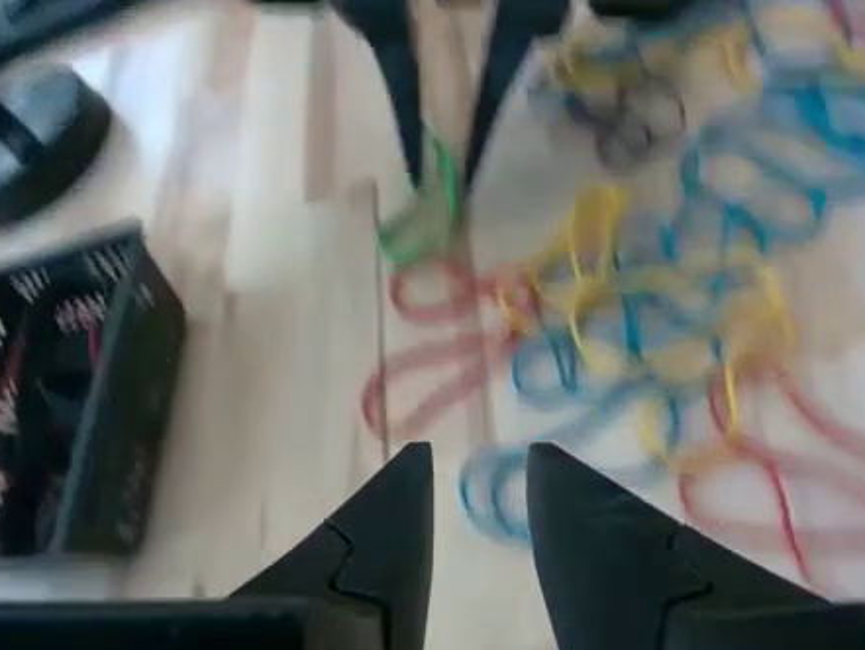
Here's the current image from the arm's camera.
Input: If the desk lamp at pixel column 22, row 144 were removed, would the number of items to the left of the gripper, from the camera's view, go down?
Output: yes
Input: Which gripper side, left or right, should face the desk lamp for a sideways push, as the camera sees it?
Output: left
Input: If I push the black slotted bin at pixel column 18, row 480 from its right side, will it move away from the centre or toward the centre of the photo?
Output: away from the centre
